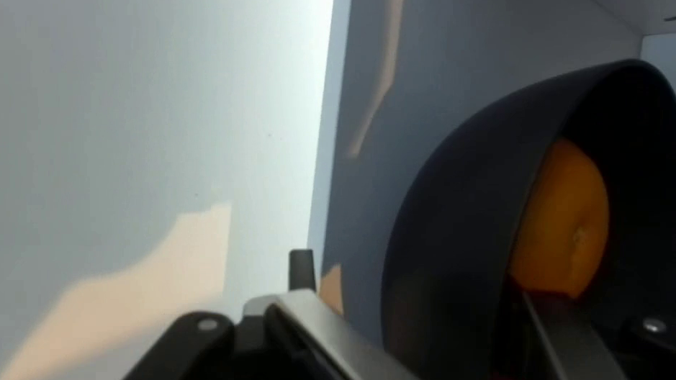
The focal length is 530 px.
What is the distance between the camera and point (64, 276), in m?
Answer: That's 0.191m.
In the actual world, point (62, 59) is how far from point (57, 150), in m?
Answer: Straight line: 0.033m.
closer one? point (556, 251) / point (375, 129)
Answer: Point (556, 251), I think.
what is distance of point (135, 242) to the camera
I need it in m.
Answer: Looks like 0.209m.
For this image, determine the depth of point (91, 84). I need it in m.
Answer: Point (91, 84) sits about 0.191m away.
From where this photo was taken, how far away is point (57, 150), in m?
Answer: Maybe 0.185m.
